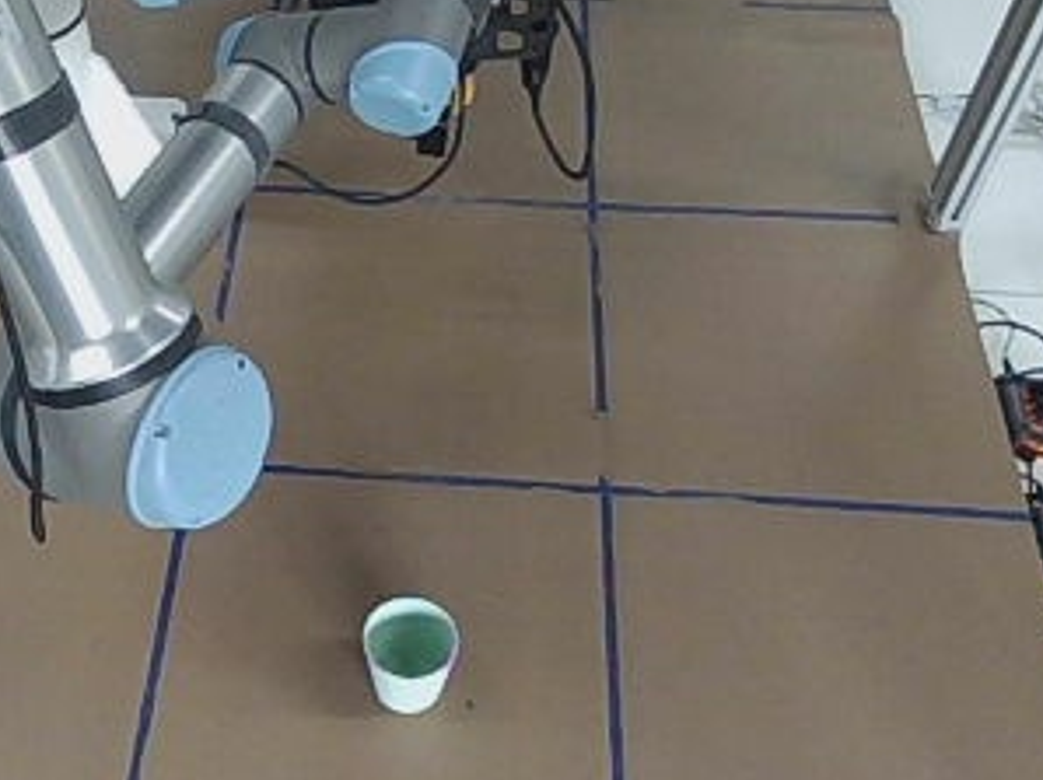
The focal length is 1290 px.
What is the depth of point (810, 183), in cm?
149.6
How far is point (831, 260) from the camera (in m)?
1.418
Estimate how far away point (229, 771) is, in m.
1.074
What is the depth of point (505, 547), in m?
1.199
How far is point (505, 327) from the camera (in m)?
1.356
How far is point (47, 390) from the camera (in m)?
0.769
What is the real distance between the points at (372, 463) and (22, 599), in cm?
35.3
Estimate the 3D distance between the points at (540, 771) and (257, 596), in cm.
29.6
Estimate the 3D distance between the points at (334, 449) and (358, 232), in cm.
30.7
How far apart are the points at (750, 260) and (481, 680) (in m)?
0.609
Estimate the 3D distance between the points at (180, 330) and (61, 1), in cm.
64.7
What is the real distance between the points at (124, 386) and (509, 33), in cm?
56.9
